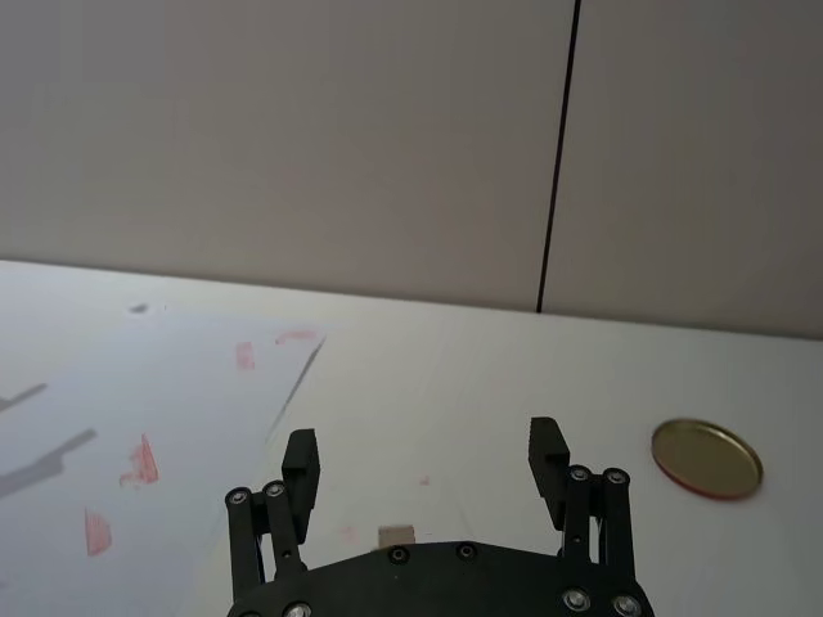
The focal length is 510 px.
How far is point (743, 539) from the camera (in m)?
0.29
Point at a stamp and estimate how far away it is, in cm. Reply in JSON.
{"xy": [395, 532], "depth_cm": 29.5}
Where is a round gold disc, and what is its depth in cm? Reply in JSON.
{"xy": [705, 458], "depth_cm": 33.5}
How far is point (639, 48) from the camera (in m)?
0.36
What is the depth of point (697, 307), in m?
0.46
